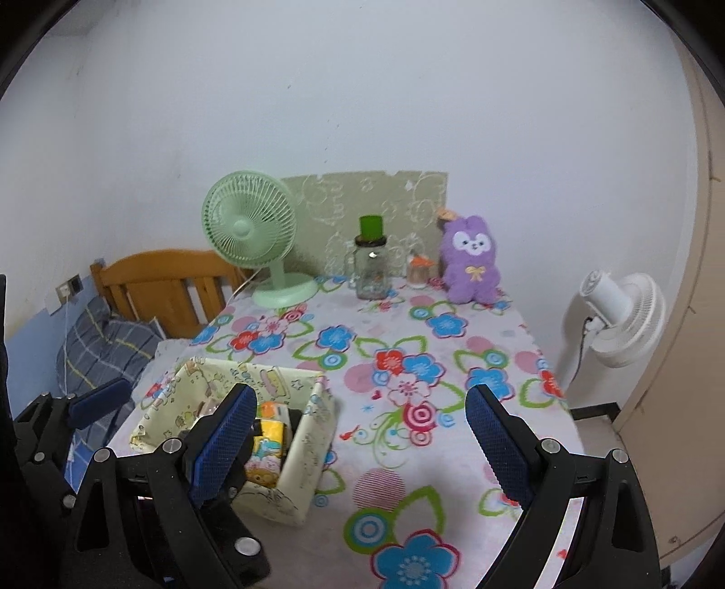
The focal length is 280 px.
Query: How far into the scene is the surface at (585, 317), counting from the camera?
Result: 72.1 centimeters
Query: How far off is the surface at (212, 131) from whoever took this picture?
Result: 59.6 centimeters
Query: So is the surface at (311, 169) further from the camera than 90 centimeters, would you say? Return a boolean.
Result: false
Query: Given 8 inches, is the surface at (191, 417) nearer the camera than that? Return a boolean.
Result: false
